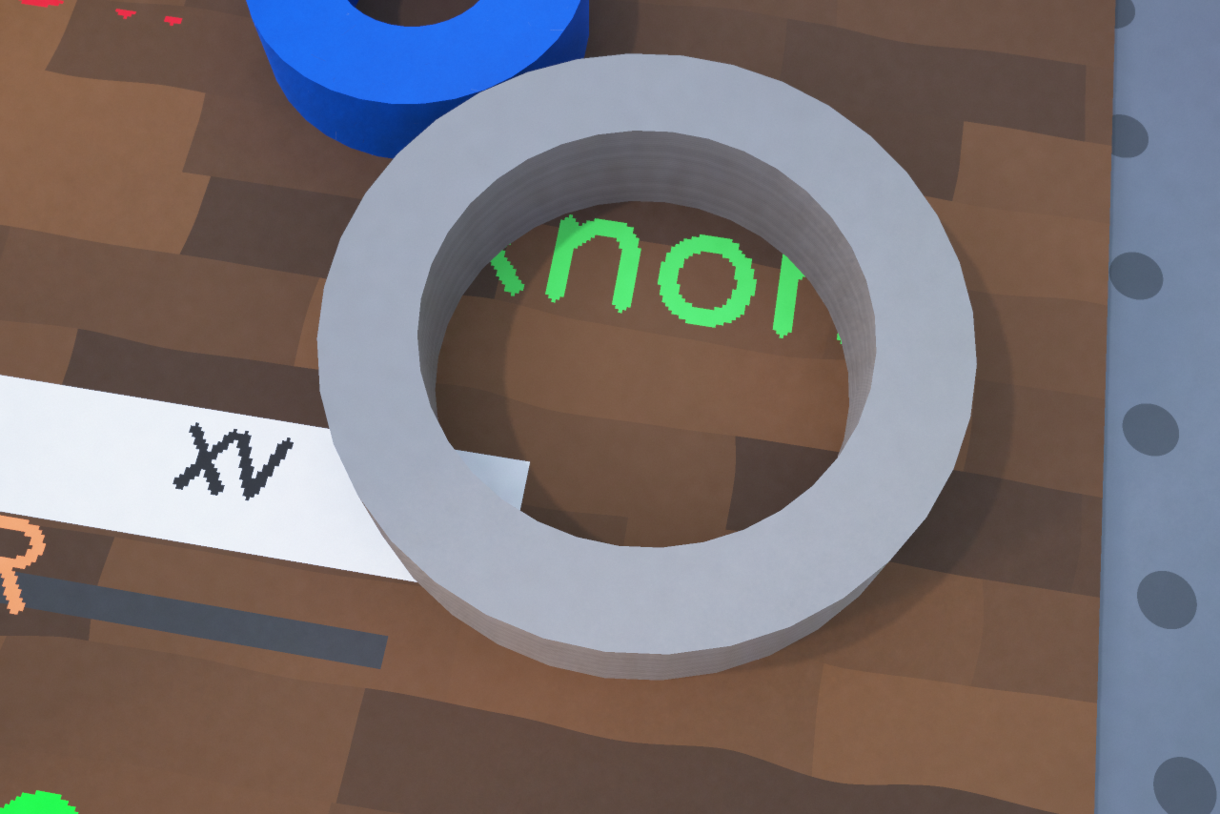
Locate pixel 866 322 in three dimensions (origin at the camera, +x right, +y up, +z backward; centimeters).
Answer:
(4.4, 1.4, -21.3)

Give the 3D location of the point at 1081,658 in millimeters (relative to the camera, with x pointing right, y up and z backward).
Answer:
(80, -43, -211)

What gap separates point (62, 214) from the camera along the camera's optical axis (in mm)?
241

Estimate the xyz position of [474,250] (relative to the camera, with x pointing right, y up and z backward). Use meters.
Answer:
(-0.025, 0.029, -0.228)

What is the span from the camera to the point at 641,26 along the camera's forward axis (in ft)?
0.847

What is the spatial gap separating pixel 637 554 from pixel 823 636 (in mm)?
41

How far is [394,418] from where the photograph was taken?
20.0cm

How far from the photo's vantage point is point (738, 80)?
0.737ft

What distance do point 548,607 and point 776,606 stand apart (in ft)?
0.114

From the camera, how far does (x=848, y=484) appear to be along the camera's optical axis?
197 millimetres

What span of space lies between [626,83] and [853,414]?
0.072 m

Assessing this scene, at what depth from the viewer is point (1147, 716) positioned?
21.1cm

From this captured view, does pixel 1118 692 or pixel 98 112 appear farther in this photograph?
pixel 98 112

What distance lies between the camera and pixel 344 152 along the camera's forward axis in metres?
0.247

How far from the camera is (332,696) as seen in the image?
0.682 feet

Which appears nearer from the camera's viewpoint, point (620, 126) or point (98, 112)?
point (620, 126)

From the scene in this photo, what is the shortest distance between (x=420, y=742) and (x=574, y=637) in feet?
0.122

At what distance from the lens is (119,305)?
0.768 ft

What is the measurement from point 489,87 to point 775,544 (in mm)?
100

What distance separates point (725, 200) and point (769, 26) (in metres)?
0.047
